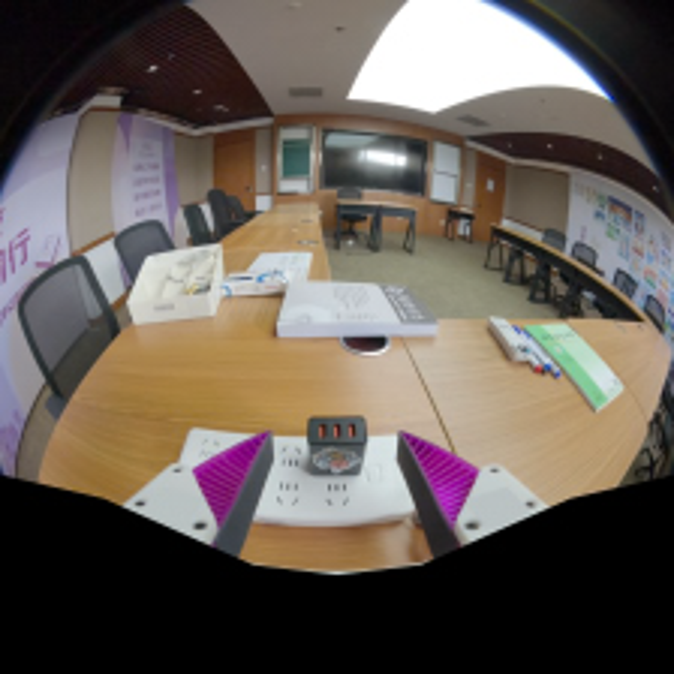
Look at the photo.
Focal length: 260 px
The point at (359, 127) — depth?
405 centimeters from the camera.
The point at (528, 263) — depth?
It's about 409 centimeters away.
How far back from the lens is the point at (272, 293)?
Around 58 centimeters.
